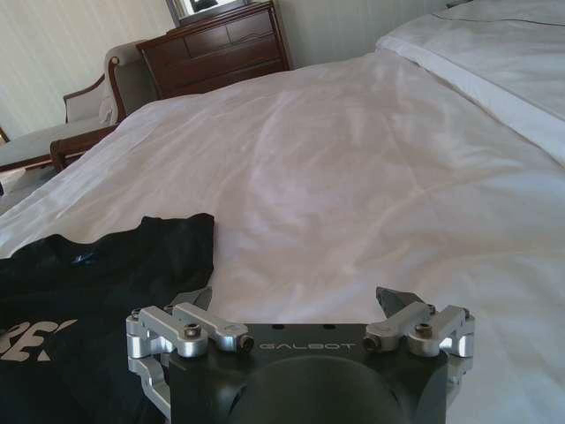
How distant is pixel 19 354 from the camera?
36.7 cm

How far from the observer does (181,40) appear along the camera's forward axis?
2.721 m

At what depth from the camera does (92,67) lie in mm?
3344

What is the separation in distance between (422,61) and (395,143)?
0.441 m

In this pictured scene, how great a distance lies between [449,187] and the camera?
412mm

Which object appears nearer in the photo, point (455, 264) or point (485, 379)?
point (485, 379)

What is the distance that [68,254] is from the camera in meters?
0.517

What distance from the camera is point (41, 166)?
343.4 cm

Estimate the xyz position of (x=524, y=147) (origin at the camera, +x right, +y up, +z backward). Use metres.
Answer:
(0.313, 0.085, -0.435)

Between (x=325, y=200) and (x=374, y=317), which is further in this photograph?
(x=325, y=200)

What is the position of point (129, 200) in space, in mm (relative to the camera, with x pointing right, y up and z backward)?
(-285, 28, -658)

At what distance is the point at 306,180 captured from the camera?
53.9cm

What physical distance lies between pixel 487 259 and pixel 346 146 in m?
0.336

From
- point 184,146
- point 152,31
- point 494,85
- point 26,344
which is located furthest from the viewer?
point 152,31

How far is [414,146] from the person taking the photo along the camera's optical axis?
53.6cm

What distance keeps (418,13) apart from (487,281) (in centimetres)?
329.8

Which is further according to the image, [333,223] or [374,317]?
[333,223]

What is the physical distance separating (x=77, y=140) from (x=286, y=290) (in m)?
1.668

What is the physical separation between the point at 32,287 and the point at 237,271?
29.3cm

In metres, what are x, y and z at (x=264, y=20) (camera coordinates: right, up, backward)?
(-0.108, 1.475, -2.606)

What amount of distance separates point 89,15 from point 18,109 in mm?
1371

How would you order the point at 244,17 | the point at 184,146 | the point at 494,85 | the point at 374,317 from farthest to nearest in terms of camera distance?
the point at 244,17, the point at 184,146, the point at 494,85, the point at 374,317

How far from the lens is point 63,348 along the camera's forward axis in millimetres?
355
